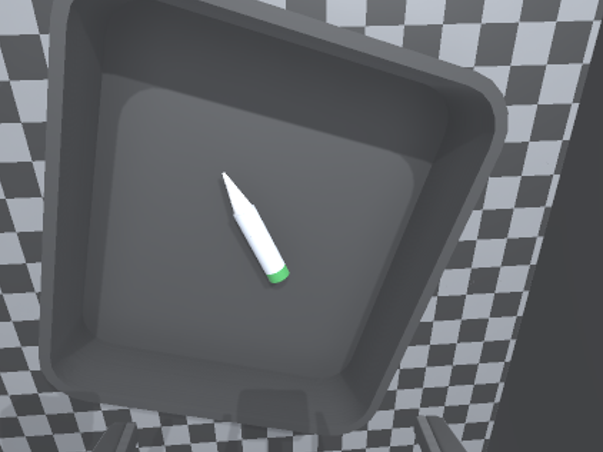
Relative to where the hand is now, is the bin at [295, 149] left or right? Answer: Right!
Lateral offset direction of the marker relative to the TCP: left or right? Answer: That's left.
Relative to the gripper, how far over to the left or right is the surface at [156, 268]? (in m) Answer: Probably 0.095 metres left.
